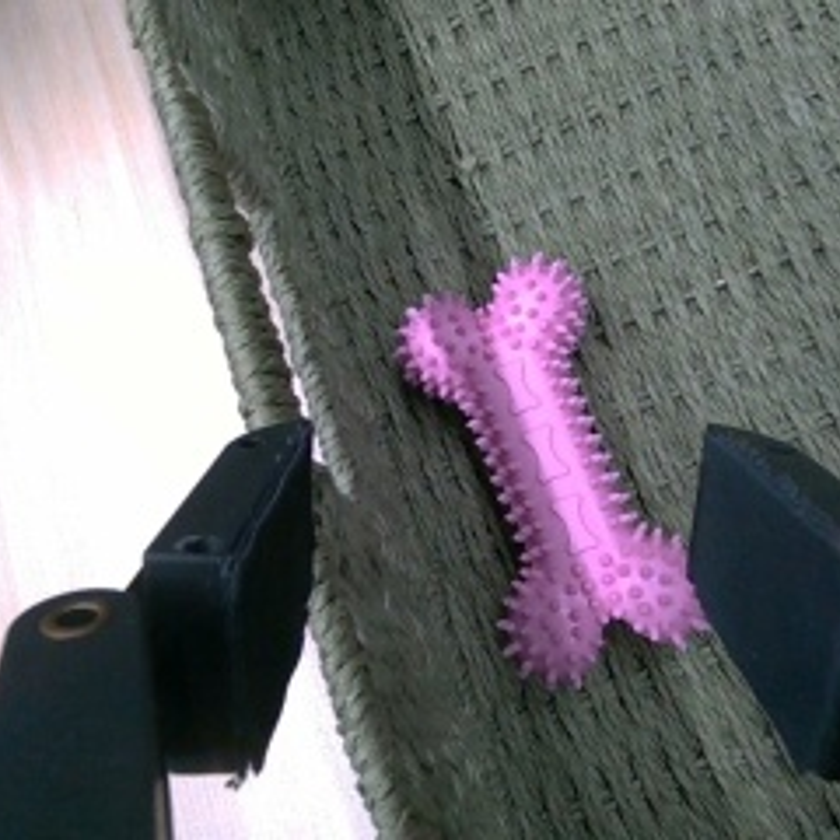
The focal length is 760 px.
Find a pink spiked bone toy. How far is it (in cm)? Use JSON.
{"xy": [484, 358], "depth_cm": 21.7}
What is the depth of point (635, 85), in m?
0.26
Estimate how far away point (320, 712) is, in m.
0.24
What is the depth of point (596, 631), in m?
0.20
